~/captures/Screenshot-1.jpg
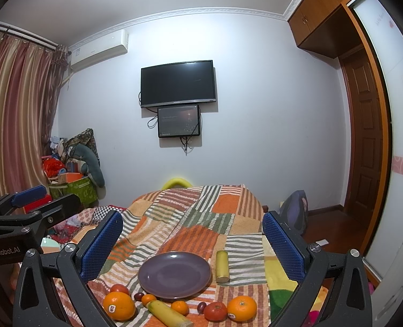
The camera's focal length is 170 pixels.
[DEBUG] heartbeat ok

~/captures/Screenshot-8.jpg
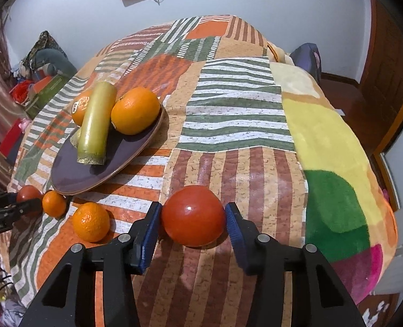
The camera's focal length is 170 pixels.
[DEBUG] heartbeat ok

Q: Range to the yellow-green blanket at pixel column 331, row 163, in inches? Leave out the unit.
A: 5.7
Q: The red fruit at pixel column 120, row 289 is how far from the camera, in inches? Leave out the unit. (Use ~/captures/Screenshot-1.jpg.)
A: 9.9
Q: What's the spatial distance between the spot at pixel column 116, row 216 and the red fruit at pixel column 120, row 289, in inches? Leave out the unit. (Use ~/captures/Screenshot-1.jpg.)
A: 12.1
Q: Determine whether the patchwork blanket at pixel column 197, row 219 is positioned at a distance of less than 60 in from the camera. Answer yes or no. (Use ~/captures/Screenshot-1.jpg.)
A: yes
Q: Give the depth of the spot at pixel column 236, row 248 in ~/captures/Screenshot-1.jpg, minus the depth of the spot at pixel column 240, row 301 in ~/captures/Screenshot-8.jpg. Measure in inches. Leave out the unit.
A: 15.2
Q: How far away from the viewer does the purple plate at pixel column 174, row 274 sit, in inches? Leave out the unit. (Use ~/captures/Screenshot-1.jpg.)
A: 14.4
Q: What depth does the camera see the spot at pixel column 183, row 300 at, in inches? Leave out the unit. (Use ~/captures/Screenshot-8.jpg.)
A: 3.4
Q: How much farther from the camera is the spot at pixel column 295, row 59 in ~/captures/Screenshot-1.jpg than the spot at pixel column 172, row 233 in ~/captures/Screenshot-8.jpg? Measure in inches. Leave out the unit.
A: 50.0
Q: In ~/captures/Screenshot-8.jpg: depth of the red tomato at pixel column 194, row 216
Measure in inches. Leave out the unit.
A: 3.8
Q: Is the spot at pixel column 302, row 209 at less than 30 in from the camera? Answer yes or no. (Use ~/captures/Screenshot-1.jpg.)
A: no
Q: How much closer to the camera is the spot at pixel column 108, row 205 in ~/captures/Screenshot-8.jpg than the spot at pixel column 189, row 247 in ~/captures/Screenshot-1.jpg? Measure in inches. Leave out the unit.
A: 13.8
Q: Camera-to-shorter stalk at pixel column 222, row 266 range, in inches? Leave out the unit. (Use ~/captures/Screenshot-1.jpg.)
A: 14.6
